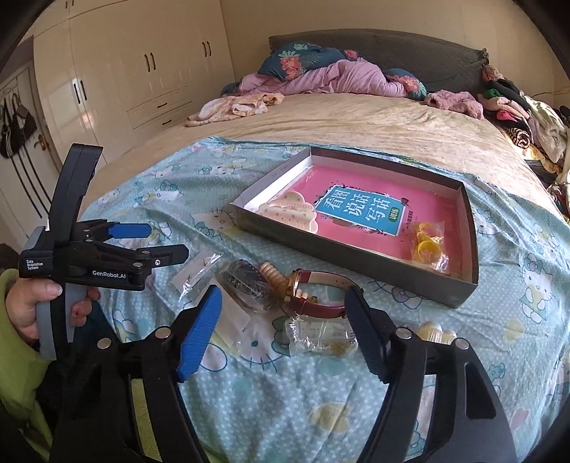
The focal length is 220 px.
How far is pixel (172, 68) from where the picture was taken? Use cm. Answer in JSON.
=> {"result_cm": 160.5}
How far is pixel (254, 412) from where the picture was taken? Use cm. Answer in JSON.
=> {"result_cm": 13.9}
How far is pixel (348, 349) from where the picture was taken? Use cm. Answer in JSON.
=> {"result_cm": 16.4}
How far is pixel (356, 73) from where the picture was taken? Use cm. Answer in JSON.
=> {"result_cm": 108.0}
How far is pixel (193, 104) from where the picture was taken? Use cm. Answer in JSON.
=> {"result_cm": 206.8}
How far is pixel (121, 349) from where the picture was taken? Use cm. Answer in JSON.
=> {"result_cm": 6.1}
